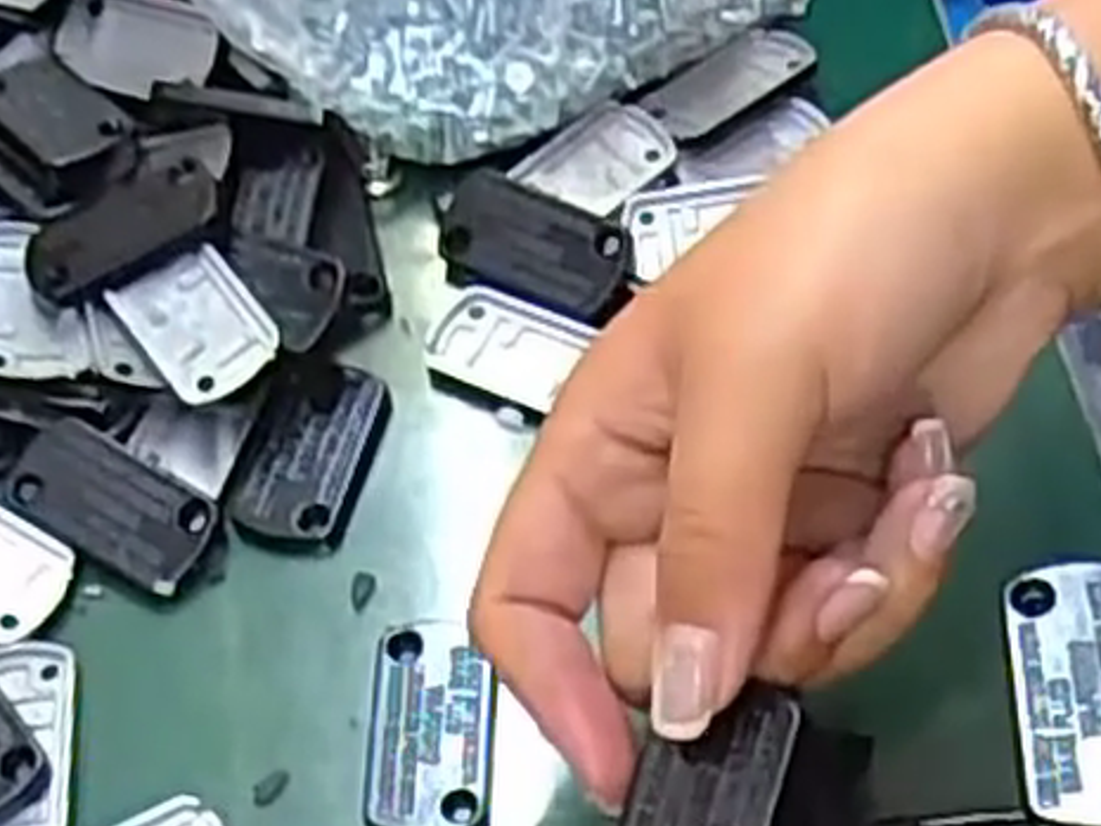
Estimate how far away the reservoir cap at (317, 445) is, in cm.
40.0
